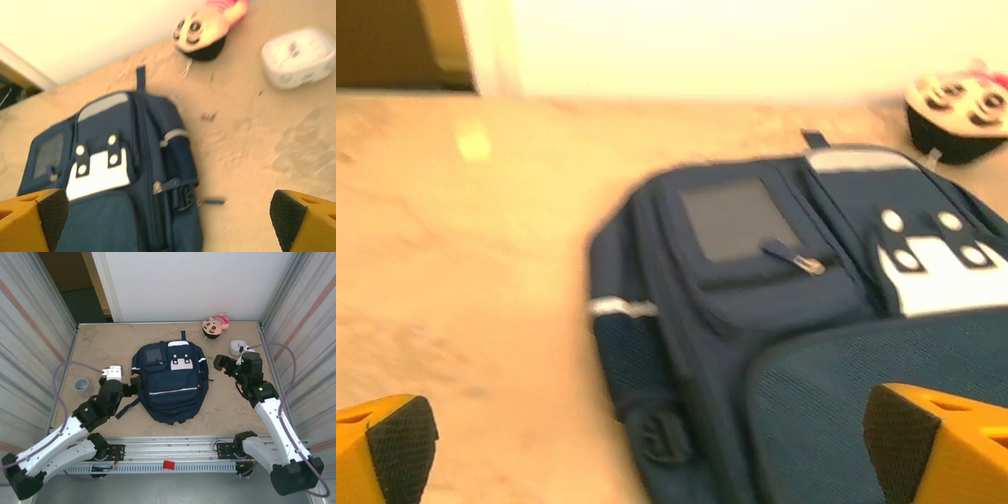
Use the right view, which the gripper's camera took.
Input: Depth to the backpack at (827,351), please. (Unit: cm) Just the number.
Output: 27
Input: How far do the fingertips need to slide left or right to match up with the backpack at (827,351) (cm)?
Output: 11 to the right
